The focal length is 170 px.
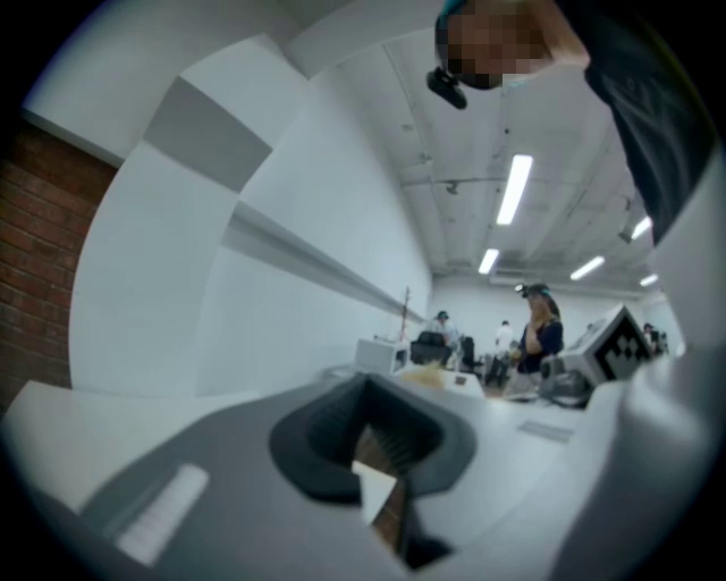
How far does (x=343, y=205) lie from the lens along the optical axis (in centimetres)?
105.3

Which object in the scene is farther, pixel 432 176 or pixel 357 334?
pixel 432 176

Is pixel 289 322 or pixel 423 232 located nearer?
pixel 289 322

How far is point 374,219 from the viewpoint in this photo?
1.486 meters

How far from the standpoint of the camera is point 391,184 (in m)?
1.842

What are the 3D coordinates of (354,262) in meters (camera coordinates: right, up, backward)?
(-0.071, 0.194, -1.222)

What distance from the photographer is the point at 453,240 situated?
3717mm

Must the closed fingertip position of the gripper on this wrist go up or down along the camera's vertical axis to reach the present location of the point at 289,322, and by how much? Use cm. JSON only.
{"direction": "down", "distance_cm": 13.7}

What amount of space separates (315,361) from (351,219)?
3.352ft

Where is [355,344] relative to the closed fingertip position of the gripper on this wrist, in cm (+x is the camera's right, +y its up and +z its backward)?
(-9.1, -46.8, -147.2)

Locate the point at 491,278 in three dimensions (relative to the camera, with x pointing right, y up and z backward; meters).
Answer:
(3.844, 0.332, -4.487)

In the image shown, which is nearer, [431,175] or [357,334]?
[357,334]

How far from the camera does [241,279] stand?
0.672 meters

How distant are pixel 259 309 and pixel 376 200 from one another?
1.335 meters

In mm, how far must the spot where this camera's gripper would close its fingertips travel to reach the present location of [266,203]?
750

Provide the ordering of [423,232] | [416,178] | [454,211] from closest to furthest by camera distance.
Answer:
[416,178] → [454,211] → [423,232]

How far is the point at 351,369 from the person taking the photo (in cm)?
125.2

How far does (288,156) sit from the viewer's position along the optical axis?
0.643m

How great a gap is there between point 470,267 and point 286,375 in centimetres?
532.3

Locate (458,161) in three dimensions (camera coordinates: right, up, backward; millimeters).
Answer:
(1296, 1759, -1857)

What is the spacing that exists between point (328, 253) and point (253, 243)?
0.404 metres

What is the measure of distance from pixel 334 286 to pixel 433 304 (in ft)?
15.809

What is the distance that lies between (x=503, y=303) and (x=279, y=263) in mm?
6065

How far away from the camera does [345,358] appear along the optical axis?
1.433 metres

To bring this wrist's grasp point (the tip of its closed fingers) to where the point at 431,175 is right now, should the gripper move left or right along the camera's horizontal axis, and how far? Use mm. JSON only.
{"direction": "right", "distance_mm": 841}

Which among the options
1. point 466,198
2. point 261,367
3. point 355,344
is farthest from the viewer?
point 466,198

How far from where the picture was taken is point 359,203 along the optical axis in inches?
48.44
